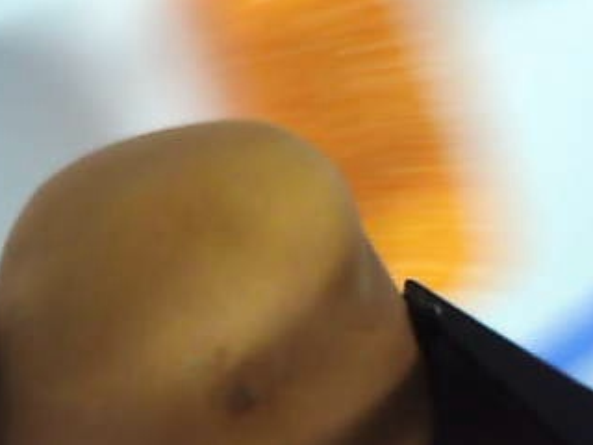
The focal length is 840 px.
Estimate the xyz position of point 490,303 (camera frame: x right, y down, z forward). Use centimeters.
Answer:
(5.3, 2.2, 24.7)

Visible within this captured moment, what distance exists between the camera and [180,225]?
0.098 meters

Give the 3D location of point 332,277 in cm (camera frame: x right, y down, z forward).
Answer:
(0.4, 0.7, 10.5)

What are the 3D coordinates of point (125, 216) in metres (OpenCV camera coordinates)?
(-0.020, -0.001, 0.099)

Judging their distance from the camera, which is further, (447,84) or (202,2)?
(447,84)

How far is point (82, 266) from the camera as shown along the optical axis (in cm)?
9.8

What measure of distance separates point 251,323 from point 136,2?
117mm

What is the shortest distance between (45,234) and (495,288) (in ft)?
0.550

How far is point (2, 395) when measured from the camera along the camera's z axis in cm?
10.2

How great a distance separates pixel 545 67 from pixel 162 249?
0.533 ft

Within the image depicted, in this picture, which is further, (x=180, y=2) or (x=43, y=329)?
(x=180, y=2)

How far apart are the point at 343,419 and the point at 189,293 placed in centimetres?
2.4

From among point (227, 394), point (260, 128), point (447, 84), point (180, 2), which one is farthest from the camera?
point (447, 84)

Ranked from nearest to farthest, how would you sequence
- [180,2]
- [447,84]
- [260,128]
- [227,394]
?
[227,394] < [260,128] < [180,2] < [447,84]

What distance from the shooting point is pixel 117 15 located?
189 millimetres

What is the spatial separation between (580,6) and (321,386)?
0.164 meters

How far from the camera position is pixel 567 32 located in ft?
0.752

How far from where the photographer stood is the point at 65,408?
9.5 centimetres

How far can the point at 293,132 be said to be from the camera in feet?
0.670

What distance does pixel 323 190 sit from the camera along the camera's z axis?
110 millimetres

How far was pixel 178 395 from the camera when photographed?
0.304ft

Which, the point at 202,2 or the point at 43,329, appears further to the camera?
the point at 202,2
